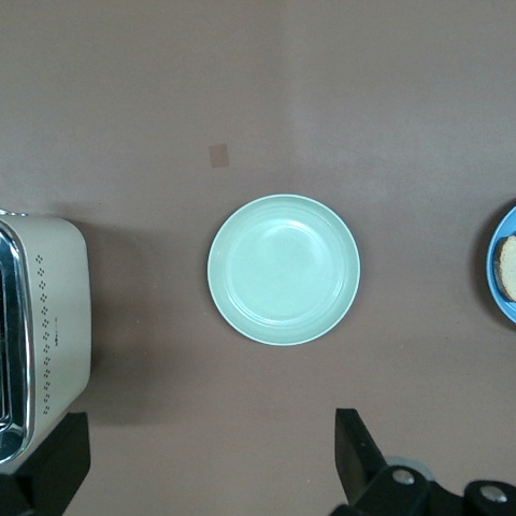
(1) Would the toaster at <56, 312> remain out ahead of the end effector after it moves 71 centimetres forward? (yes/no)
Solution: no
(2) Left/right offset of the toaster at <56, 312> with respect to the end effector (centimetres)? A rough figure will do.
Solution: left: 19 centimetres
